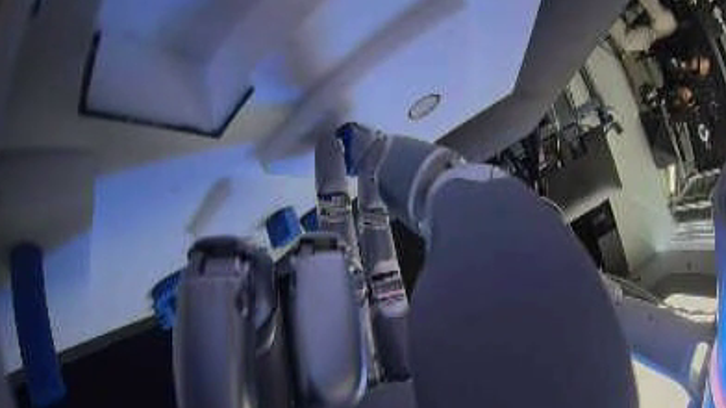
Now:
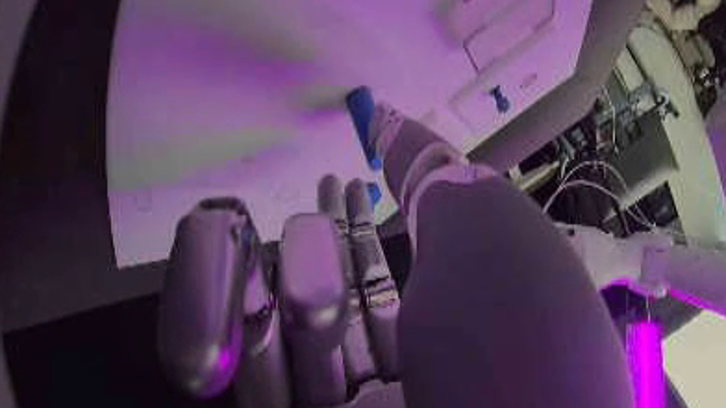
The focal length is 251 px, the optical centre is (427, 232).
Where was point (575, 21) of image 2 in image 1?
out of view
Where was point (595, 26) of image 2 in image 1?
[553, 20]
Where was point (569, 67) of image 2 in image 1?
[510, 85]
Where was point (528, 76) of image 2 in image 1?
[426, 97]
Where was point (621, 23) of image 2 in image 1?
[591, 24]
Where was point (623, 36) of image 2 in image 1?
[588, 45]
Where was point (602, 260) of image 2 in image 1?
hidden
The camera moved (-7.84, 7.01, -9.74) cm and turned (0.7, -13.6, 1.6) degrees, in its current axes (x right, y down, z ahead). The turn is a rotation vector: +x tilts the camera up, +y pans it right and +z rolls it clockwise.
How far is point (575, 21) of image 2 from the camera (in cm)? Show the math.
In image 1: out of view, so can't triangulate
Depth ≈ 18.7 cm
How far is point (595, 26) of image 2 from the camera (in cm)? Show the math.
In image 1: (553, 20)
Lens distortion: too large to triangulate
Depth ≈ 21.3 cm
